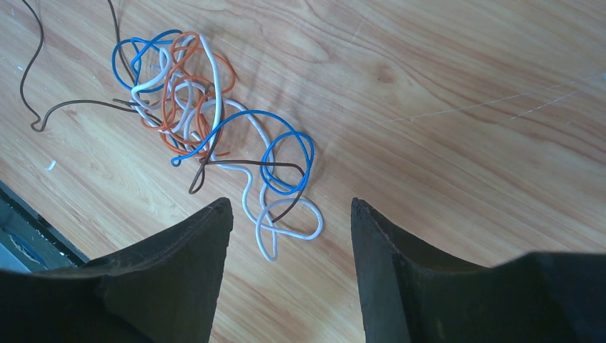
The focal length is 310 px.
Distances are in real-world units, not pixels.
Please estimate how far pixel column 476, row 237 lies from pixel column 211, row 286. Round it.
About 13 cm.
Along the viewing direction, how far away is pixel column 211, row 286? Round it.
About 12 cm.
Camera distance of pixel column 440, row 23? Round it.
About 13 cm.
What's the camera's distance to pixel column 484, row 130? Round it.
About 14 cm.
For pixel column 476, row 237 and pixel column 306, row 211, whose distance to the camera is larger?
Pixel column 306, row 211.
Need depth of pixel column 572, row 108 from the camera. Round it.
About 12 cm.
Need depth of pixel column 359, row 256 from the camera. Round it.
About 12 cm.
